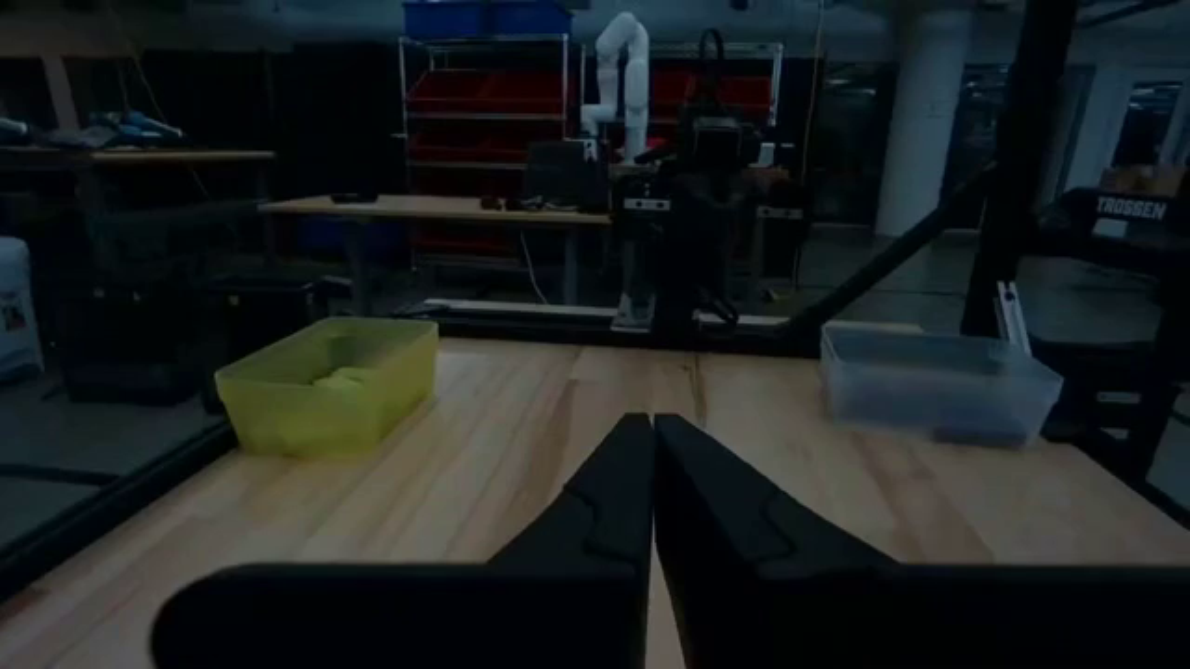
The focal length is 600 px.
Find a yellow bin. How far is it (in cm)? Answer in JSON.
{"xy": [320, 393], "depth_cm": 47.3}
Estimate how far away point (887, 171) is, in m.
4.38
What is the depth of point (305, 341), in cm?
58.8
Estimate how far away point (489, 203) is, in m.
3.01
